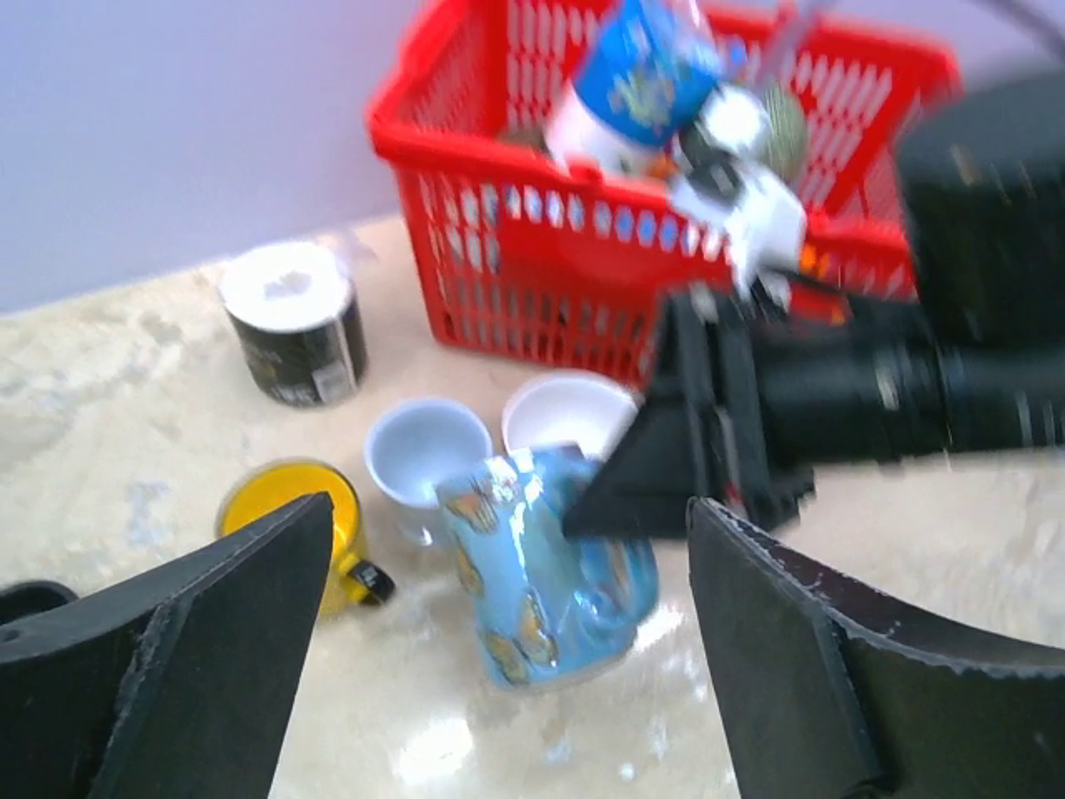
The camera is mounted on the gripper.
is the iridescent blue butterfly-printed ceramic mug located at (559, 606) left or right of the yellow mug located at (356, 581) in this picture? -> Right.
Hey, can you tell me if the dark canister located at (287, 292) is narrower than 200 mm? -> Yes.
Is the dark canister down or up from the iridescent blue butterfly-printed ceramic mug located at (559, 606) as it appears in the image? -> Up.
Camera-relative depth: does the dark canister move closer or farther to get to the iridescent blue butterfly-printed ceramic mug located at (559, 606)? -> Closer.
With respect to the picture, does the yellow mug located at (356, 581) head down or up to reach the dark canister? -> Up.
